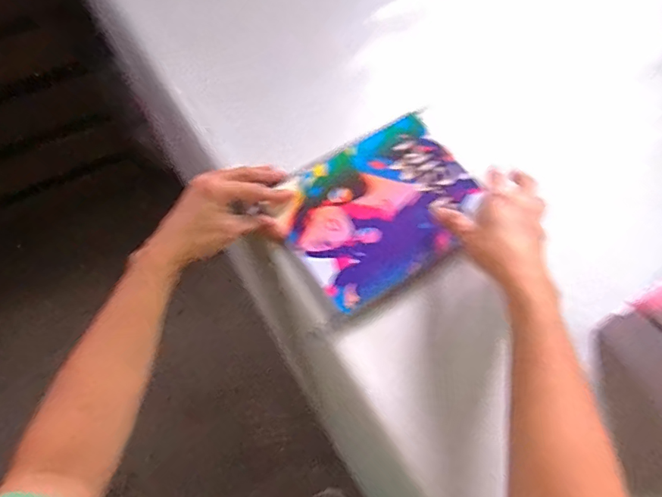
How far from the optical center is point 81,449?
0.352 meters

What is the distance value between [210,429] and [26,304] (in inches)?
25.21

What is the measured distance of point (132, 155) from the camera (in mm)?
1302

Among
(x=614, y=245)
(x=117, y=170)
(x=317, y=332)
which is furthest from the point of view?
(x=117, y=170)

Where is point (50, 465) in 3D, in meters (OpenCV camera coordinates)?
(-0.195, 0.151, 0.341)

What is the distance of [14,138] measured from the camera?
1.184 meters

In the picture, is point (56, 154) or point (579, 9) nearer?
point (579, 9)

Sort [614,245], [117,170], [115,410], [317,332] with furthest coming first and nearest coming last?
1. [117,170]
2. [614,245]
3. [317,332]
4. [115,410]

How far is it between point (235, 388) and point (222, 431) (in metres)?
0.105

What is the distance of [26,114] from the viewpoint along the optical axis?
45.68 inches

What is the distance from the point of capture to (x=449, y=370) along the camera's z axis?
0.434m

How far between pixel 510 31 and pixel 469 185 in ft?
0.900

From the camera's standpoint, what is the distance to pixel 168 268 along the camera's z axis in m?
0.425

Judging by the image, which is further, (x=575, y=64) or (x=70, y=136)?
(x=70, y=136)

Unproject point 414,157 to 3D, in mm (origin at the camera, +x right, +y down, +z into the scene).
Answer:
(87, -94, 510)

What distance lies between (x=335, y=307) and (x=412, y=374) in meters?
0.089

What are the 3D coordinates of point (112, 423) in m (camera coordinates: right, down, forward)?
(-0.164, 0.131, 0.368)

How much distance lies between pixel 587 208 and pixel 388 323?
279 millimetres

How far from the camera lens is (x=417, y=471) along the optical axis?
398 mm

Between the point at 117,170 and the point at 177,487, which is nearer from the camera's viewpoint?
the point at 177,487

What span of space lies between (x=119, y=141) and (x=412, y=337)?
109.7 cm

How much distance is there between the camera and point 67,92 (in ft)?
3.807

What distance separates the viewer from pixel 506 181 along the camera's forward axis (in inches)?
17.85
